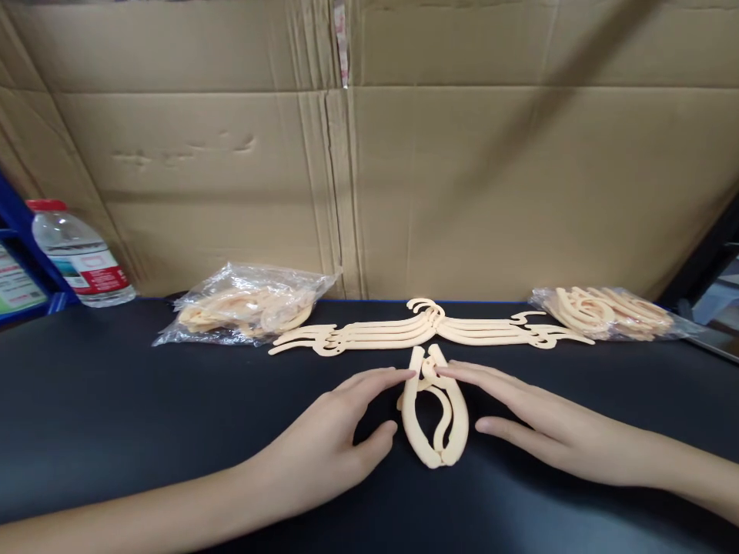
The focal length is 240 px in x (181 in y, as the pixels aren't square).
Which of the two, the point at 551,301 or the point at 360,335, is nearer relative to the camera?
the point at 360,335

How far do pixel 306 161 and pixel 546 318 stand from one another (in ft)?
1.71

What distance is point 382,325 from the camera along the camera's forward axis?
373mm

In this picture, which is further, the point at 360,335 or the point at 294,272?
the point at 294,272

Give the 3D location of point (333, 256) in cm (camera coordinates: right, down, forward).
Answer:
(-6.4, -5.1, 46.0)

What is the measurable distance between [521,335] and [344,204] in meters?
0.38

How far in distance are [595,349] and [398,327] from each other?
11.05 inches

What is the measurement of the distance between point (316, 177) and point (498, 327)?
0.42m

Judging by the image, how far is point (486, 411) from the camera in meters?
0.21

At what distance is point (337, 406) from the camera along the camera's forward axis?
0.601ft

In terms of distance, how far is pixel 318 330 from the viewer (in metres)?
0.37

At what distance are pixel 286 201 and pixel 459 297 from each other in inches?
15.23

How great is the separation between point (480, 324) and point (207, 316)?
391 mm

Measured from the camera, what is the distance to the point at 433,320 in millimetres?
377

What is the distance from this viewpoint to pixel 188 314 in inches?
14.36

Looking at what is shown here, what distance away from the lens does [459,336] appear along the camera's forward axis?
0.34 metres

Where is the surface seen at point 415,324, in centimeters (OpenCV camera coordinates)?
(7.0, 9.5, 36.6)

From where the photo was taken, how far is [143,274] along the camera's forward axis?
0.52m

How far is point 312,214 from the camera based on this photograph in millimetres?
430

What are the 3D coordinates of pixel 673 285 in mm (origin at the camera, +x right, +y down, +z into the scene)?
(599, 21, 417)
